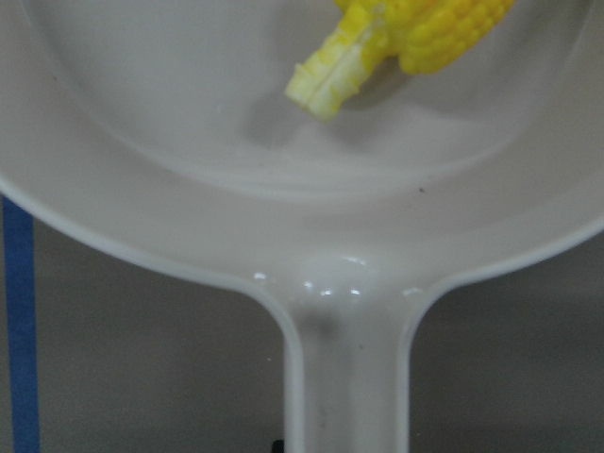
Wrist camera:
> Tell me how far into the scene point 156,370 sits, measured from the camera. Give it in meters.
0.176 m
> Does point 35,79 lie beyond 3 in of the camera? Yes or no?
yes
